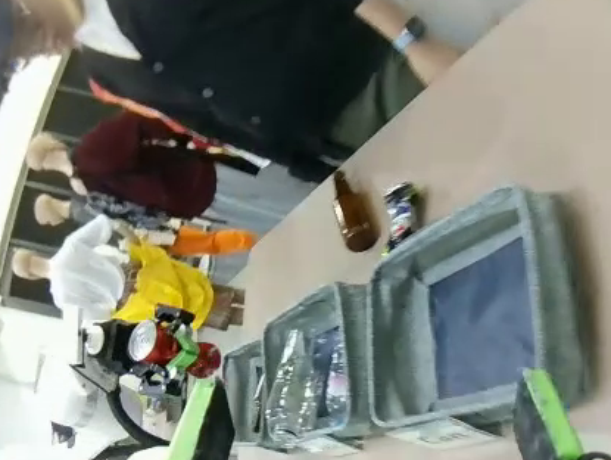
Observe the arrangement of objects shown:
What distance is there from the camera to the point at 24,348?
5.57 m

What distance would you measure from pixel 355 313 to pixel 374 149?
0.34 metres

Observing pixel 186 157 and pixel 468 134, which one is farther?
pixel 186 157

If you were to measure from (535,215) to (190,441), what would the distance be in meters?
0.45

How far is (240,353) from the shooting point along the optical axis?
1.23 m

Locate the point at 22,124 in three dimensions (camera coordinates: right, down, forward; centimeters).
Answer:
(-371.4, -138.0, 619.7)

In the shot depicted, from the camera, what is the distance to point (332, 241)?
105.2cm

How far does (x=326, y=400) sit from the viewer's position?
898mm

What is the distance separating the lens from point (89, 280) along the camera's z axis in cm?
267.1

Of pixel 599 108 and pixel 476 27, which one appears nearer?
pixel 599 108

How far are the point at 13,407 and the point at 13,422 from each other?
17.0cm

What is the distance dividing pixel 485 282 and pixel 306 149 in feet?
1.92

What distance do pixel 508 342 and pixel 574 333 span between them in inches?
4.51

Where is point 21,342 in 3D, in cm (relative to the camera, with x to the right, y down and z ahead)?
(-338.5, 128.3, 557.8)

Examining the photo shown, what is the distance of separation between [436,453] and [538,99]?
18.45 inches

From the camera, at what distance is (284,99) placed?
99.0 centimetres

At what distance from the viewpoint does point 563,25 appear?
57.0cm

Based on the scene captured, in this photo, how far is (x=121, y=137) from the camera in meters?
2.30

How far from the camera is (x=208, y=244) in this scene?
10.241 feet

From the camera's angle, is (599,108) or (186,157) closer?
(599,108)

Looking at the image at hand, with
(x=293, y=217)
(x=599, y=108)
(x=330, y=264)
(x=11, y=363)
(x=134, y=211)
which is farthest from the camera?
(x=11, y=363)

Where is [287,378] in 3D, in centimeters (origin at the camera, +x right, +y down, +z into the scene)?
(-3.6, 27.9, 98.0)

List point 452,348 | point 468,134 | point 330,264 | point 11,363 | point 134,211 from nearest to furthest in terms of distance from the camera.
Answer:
point 452,348, point 468,134, point 330,264, point 134,211, point 11,363
